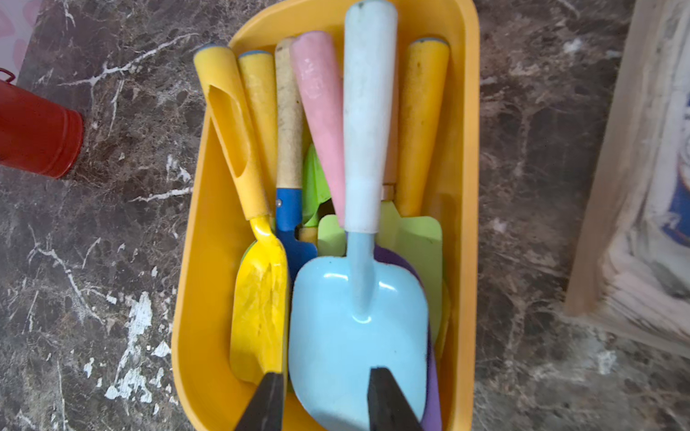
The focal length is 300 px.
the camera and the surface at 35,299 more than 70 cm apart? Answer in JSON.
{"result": false}

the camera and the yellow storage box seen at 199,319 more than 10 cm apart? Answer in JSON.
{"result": true}

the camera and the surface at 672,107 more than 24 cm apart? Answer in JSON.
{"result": false}

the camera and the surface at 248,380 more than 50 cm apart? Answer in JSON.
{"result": false}

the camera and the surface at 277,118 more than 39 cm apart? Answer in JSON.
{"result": false}

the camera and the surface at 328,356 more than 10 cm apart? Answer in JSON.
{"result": true}

